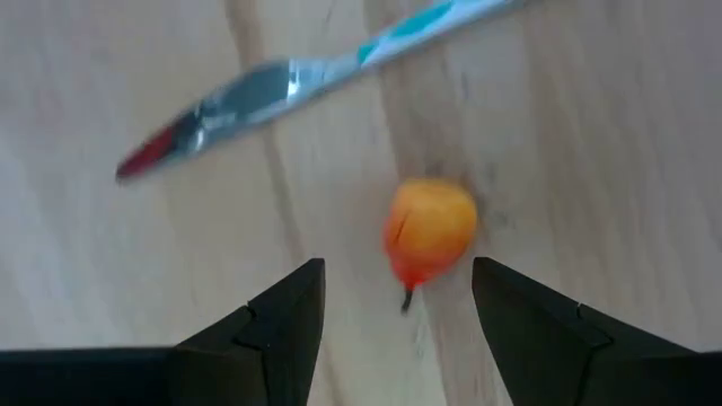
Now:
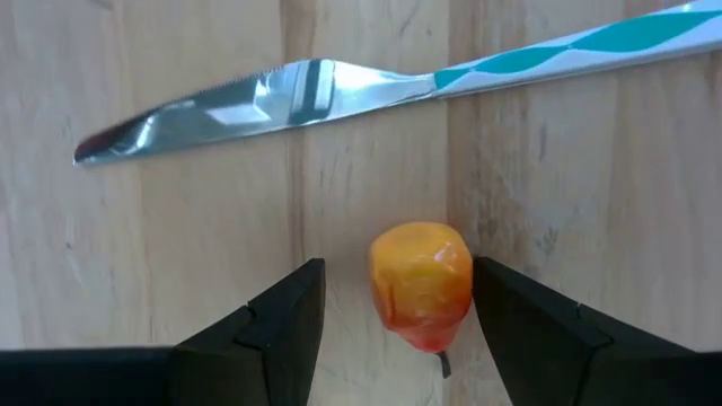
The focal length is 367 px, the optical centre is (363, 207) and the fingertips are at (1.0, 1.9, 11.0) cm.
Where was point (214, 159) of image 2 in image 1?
[215, 159]
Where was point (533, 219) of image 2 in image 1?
[472, 155]
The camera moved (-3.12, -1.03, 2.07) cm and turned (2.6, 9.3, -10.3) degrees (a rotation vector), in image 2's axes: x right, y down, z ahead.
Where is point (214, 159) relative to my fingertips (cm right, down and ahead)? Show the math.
In image 1: (215, 159)
Lens distortion: small
Without the rotation = (215, 159) rotated by (-2.6, -9.3, 10.3) degrees = (153, 139)
Disparity in x = 153 - 214 = -61 px
Pixels from centre = 153 - 363 = -210 px
Depth = (focal length * move right - pixels from centre * move ahead) / disparity = (367 * (-3.12) - (-210) * 2.07) / (-61) = (-1145.04 - (-434.7)) / (-61) = -710.34 / (-61) = 11.6 cm
Right of the camera = (x - centre x) * depth / focal length = (214 - 363) * 11.6 / 367 = -4.7 cm
Down from the camera = (y - centre y) * depth / focal length = (159 - 207) * 11.6 / 367 = -1.5 cm
From the fingertips = (right, down, depth) - fingertips = (-4.7, -1.5, 11.6) - (1.0, 1.9, 11.0) = (-5.7, -3.4, 0.6) cm
Would closing now pinch that exact spot? no
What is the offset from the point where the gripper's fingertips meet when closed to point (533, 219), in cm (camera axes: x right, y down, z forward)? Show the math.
In image 1: (472, 155)
Lens distortion: small
Without the rotation = (472, 155) rotated by (-2.6, -9.3, 10.3) degrees = (415, 188)
Disparity in x = 415 - 533 = -118 px
Pixels from centre = 415 - 363 = 52 px
Depth = (focal length * move right - pixels from centre * move ahead) / disparity = (367 * (-3.12) - 52 * 2.07) / (-118) = (-1145.04 - 107.64) / (-118) = -1252.68 / (-118) = 10.6 cm
Right of the camera = (x - centre x) * depth / focal length = (533 - 363) * 10.6 / 367 = 4.9 cm
Down from the camera = (y - centre y) * depth / focal length = (219 - 207) * 10.6 / 367 = 0.3 cm
From the fingertips = (right, down, depth) - fingertips = (4.9, 0.3, 10.6) - (1.0, 1.9, 11.0) = (3.9, -1.6, -0.4) cm
Would closing now pinch that exact spot? maybe
